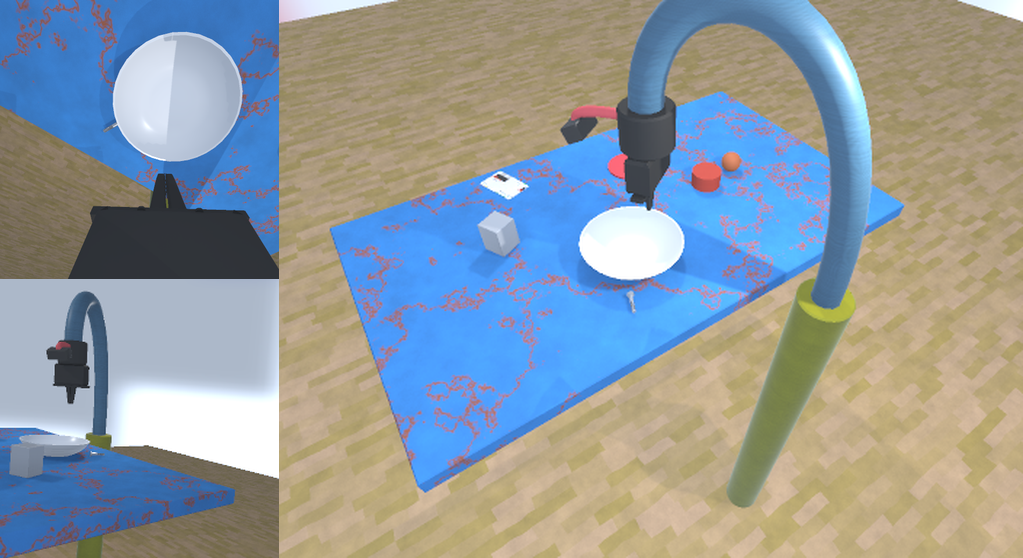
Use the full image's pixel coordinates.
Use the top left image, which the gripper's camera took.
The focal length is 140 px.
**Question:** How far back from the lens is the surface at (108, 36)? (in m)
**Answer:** 0.201

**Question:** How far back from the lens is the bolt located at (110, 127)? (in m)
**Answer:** 0.254

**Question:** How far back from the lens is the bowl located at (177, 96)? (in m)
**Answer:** 0.219

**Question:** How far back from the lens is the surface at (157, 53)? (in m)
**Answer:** 0.183

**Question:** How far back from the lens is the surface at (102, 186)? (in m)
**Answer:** 1.574

